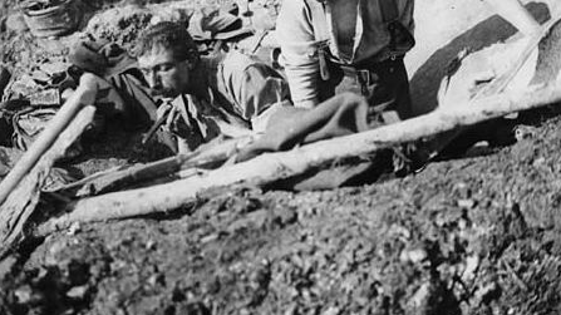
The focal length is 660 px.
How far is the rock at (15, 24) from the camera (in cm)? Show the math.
Edge pixels: (4, 24), (26, 24)
True size ≈ 25.5 cm
Size in pixels = 26 − 4 = 22 px
Distance from the camera = focal length × true size / size in pixels = 660 × 25.5 / 22 = 765.0 cm
